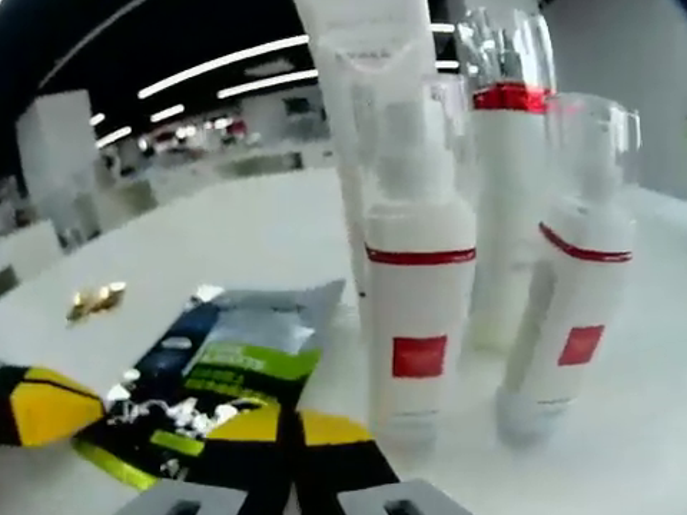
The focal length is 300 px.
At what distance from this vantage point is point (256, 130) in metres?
3.45

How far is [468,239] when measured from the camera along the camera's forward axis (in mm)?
68

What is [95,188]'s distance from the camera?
2.73 meters

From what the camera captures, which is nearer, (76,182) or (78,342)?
(78,342)

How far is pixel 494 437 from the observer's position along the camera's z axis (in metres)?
0.10

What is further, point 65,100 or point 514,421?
point 65,100

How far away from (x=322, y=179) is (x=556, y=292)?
2.036 ft

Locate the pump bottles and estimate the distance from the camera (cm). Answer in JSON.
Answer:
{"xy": [421, 293], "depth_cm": 7.3}

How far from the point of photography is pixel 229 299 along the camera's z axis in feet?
0.70

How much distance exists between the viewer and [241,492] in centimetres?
5.4

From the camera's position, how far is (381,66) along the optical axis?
4.26 inches

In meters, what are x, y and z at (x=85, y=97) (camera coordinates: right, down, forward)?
(-3.194, -2.205, 2.445)

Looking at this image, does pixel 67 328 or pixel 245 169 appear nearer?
pixel 67 328

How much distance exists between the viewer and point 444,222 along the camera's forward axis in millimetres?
67

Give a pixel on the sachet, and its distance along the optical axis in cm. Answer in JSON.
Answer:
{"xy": [219, 371], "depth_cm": 14.2}

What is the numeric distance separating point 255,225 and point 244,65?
3731mm

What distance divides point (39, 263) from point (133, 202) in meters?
1.49

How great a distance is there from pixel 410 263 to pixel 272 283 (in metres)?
0.18

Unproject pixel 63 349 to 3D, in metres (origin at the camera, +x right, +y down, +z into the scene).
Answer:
(-0.223, 0.073, 0.158)
